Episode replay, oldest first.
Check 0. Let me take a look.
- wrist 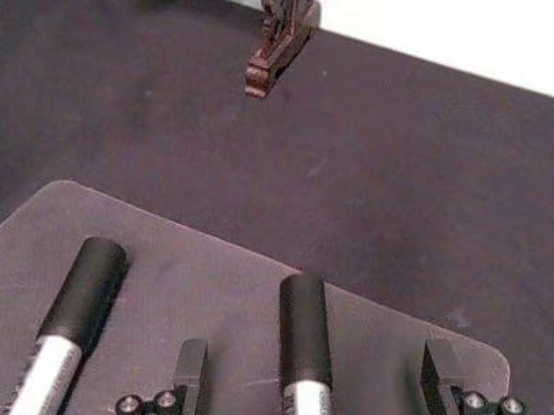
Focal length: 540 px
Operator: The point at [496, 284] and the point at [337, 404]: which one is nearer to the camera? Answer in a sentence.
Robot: Weighing the point at [496, 284] against the point at [337, 404] for camera distance, the nearer is the point at [337, 404].
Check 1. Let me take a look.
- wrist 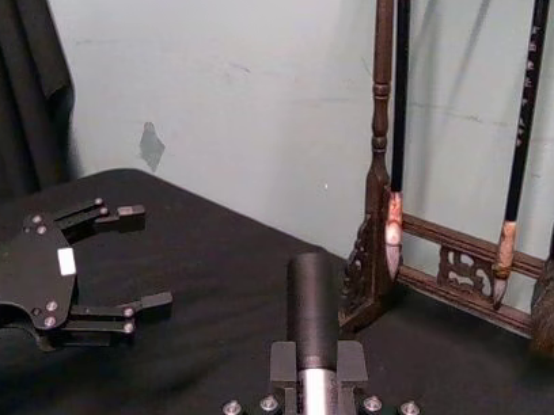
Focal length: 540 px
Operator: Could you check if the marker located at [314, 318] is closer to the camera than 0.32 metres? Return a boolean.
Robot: true
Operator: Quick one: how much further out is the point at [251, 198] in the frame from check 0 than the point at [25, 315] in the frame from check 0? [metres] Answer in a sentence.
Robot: Depth-wise, the point at [251, 198] in the frame from check 0 exceeds the point at [25, 315] in the frame from check 0 by 0.052 metres.
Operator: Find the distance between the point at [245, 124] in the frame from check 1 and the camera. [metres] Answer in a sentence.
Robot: The estimated depth of the point at [245, 124] in the frame from check 1 from the camera is 0.611 metres.
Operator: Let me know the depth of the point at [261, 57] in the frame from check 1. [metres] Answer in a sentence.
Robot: The camera's distance to the point at [261, 57] in the frame from check 1 comes out to 0.554 metres.
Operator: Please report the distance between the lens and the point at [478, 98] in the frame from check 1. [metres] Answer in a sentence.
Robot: From where the picture was taken, the point at [478, 98] in the frame from check 1 is about 0.395 metres away.
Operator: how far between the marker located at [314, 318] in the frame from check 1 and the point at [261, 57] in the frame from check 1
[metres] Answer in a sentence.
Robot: The marker located at [314, 318] in the frame from check 1 and the point at [261, 57] in the frame from check 1 sit about 0.435 metres from each other.
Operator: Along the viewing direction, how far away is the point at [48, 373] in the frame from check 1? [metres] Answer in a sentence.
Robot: The point at [48, 373] in the frame from check 1 sits 0.431 metres from the camera.
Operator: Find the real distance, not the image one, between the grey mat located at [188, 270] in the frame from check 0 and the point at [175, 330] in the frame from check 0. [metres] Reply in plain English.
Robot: Straight-line distance, the grey mat located at [188, 270] in the frame from check 0 to the point at [175, 330] in the frame from check 0: 0.030 metres.
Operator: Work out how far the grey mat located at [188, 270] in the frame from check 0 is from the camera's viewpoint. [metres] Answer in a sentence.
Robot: From the lens, the grey mat located at [188, 270] in the frame from check 0 is about 0.239 metres away.
